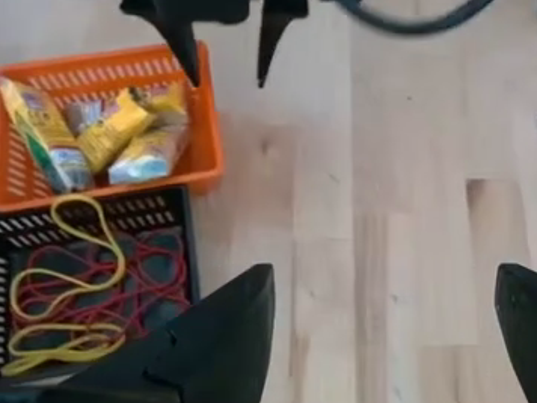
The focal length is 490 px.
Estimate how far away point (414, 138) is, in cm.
41.4
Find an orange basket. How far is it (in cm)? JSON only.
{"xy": [88, 77], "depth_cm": 36.6}
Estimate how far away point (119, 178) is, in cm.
30.6
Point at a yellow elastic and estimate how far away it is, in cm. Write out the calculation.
Pixel: (101, 340)
Opposite edges: (11, 284), (114, 286)
Apparent size = sqrt((114 - 11)**2 + (286 - 284)**2) = 103 px
Actual size ~ 6.9 cm
Distance = focal length * actual size / apparent size = 490 * 6.9 / 103 = 32.8 cm
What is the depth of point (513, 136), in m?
0.421
